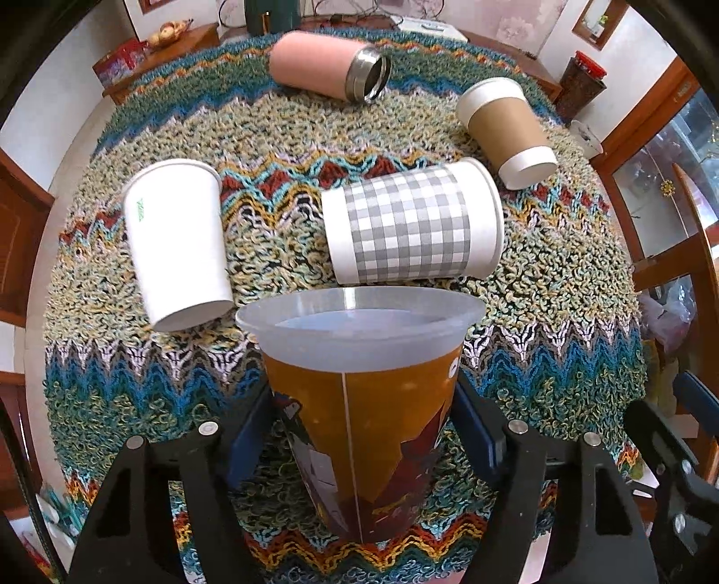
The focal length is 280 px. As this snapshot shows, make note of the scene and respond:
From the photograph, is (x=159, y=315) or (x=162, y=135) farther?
(x=162, y=135)

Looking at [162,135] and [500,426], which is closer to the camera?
[500,426]

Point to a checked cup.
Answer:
[409, 229]

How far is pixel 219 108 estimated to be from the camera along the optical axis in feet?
0.69

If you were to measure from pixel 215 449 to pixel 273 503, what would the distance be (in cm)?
11.6

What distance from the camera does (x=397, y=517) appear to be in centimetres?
9.2

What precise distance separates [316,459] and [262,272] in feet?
0.41

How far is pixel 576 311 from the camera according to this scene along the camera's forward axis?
18.3 centimetres

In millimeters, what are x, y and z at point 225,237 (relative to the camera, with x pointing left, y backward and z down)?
(97, -177, -45)

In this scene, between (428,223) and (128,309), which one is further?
(128,309)

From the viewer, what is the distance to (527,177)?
17.8 cm

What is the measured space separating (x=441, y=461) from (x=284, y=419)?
121 mm

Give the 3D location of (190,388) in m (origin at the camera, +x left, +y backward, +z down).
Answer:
(0.114, -0.153, 0.059)

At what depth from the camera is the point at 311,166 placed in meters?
0.19

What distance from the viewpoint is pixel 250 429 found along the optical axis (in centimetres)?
7.8

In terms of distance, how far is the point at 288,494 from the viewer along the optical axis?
5.55 inches

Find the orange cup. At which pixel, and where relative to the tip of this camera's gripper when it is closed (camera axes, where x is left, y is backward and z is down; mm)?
(364, 422), offset (-1, 58, 0)

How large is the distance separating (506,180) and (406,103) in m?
0.13

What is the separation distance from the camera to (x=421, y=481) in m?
0.09
